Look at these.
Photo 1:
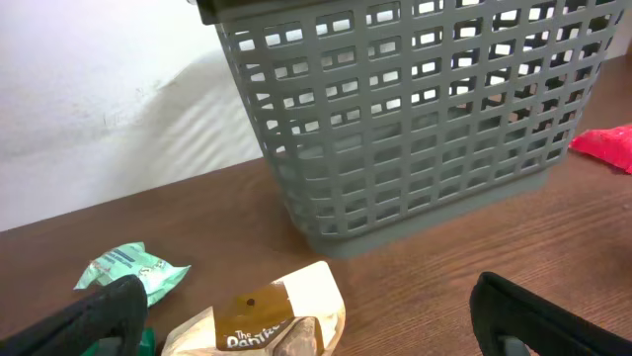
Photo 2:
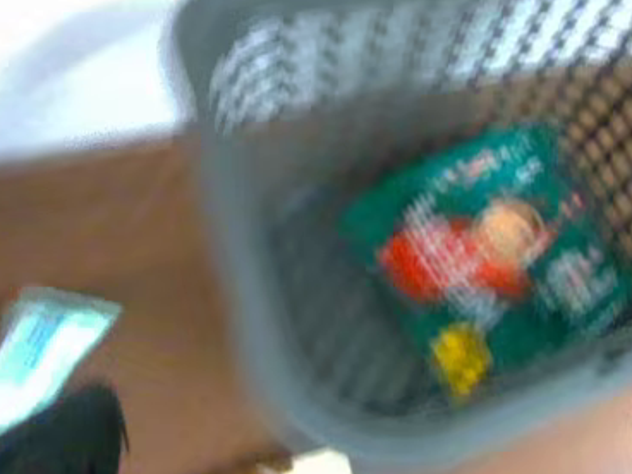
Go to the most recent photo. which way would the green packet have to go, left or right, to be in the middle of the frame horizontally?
left
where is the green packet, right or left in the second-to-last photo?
left
